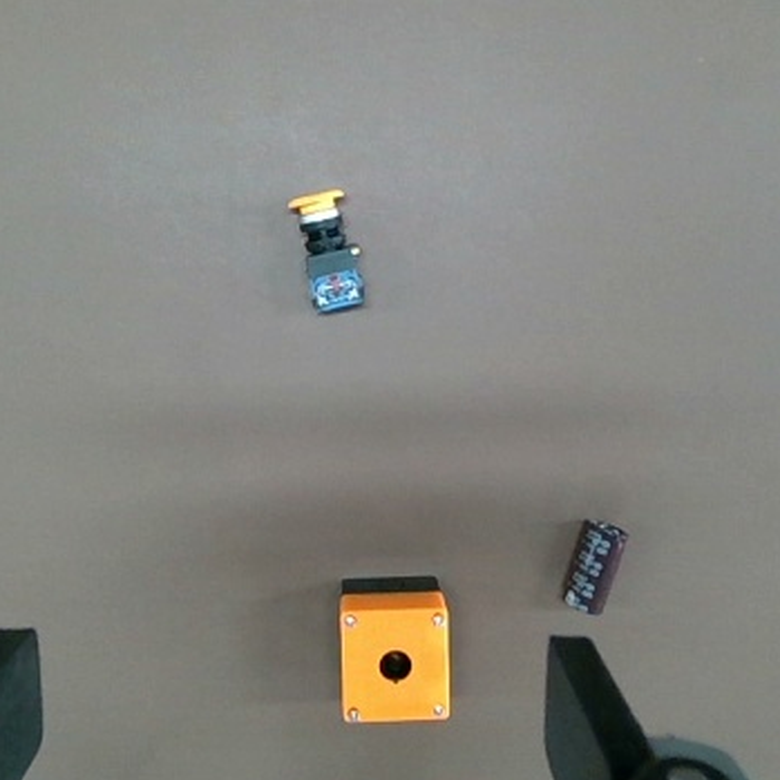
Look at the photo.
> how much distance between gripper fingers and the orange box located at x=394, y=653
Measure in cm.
44.9 centimeters.
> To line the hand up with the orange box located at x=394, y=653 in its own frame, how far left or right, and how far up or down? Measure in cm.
Right 3.9 centimeters and down 19.9 centimeters.
